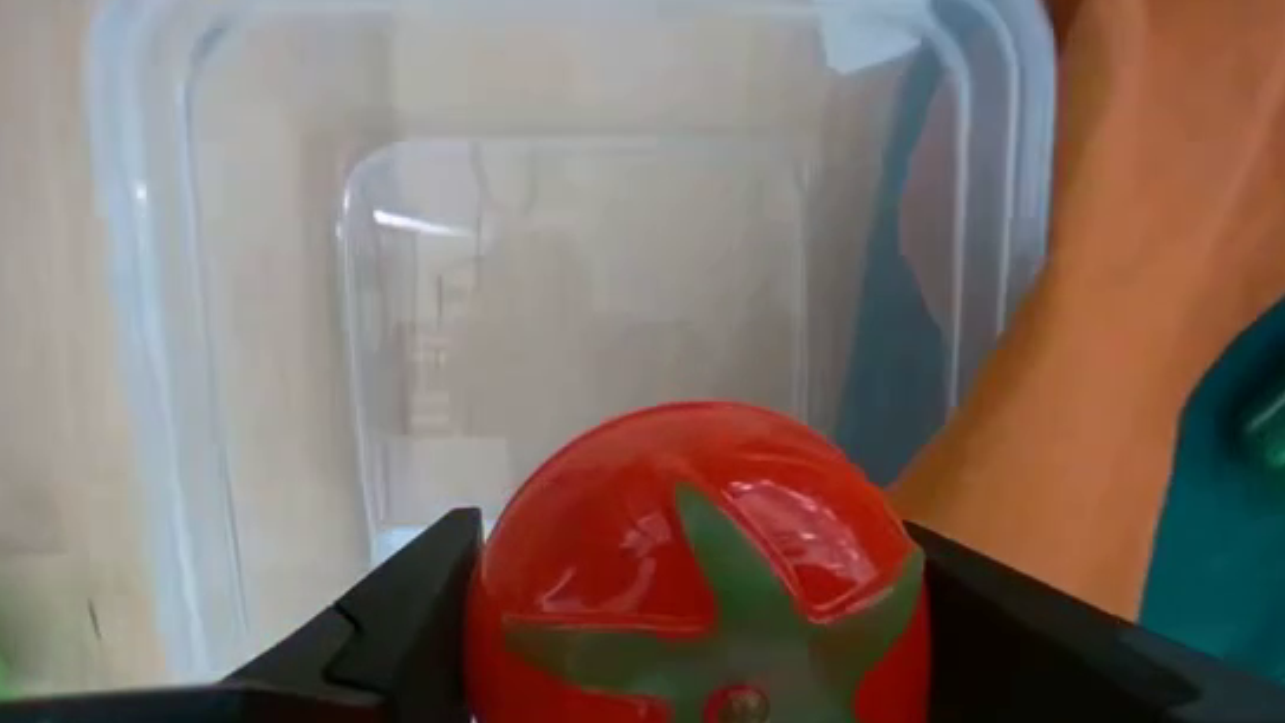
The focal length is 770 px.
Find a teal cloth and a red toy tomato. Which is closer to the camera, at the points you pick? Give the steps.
Teal cloth: pixel (1262, 570), depth ≈ 24.2 cm
Red toy tomato: pixel (700, 613), depth ≈ 7.4 cm
Depths: 7.4 < 24.2
Answer: red toy tomato
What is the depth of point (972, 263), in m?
0.155
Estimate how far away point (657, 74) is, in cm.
20.1
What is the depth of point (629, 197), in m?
0.205
